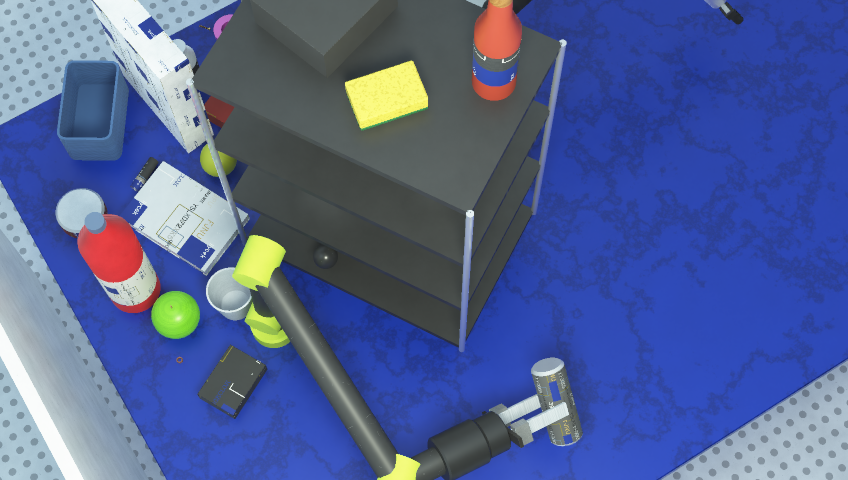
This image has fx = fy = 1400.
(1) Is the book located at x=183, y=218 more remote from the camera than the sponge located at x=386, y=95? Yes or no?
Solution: Yes
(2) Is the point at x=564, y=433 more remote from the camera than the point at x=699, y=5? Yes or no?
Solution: No
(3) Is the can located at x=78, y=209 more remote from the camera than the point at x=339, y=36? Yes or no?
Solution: Yes
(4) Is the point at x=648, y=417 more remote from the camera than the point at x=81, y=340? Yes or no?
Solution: No
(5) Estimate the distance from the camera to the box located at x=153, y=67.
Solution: About 226 cm
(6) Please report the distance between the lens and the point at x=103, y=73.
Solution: About 252 cm
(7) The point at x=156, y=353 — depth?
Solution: About 238 cm
